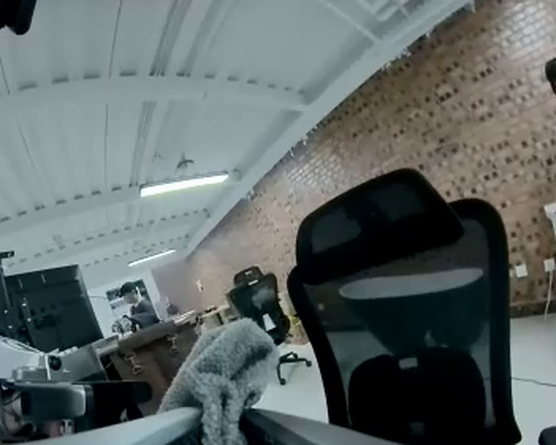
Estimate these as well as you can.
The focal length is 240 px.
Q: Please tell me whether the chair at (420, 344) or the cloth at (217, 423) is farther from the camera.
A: the chair
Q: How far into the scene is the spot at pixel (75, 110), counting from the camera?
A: approx. 5.2 ft
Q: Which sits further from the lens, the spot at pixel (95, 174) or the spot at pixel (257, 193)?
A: the spot at pixel (257, 193)
